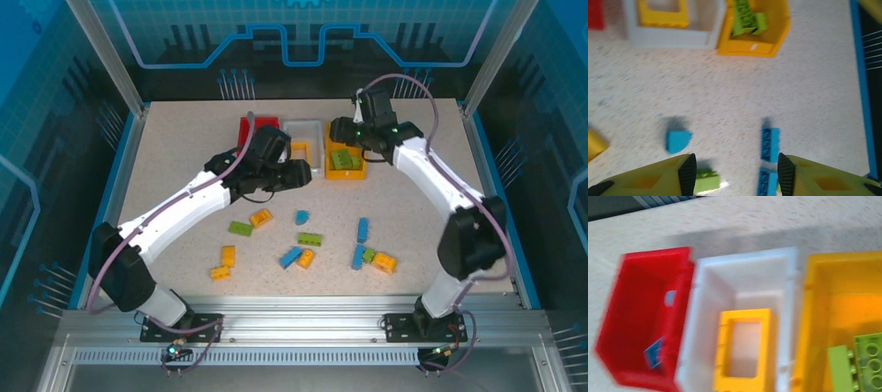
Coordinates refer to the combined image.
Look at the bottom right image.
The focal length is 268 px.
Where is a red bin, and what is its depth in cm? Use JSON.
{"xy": [643, 309], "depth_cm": 39.5}
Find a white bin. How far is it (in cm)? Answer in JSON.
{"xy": [745, 285], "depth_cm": 34.5}
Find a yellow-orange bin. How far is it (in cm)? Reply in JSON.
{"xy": [816, 330], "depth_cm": 26.0}
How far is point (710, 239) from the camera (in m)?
0.43
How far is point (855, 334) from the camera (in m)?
0.30
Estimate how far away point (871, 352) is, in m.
0.27
